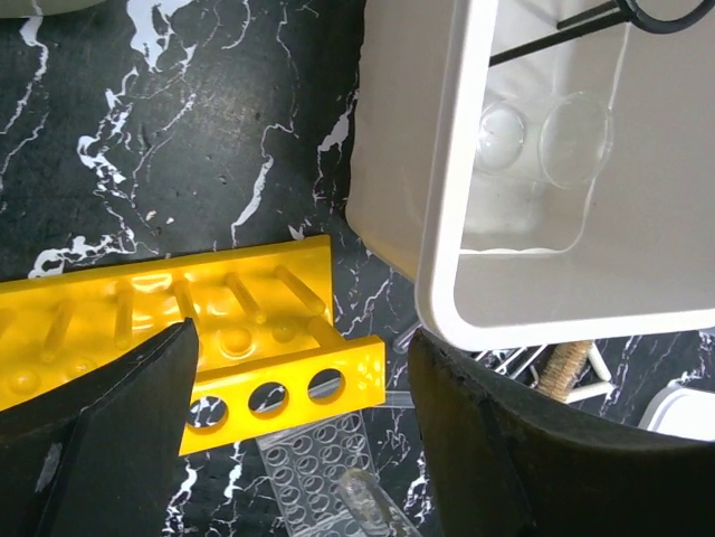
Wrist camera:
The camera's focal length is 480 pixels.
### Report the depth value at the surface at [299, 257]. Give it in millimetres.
In camera coordinates, the surface at [299, 257] has a depth of 314 millimetres.

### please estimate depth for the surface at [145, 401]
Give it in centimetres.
The estimated depth of the surface at [145, 401] from the camera is 9.6 centimetres.

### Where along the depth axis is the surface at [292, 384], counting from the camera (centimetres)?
The camera sees the surface at [292, 384] at a depth of 24.5 centimetres.

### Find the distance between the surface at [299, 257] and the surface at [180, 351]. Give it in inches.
The Euclidean distance from the surface at [299, 257] to the surface at [180, 351] measures 7.7 inches.

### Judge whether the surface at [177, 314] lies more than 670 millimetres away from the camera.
nope

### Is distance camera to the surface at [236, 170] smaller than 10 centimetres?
nope

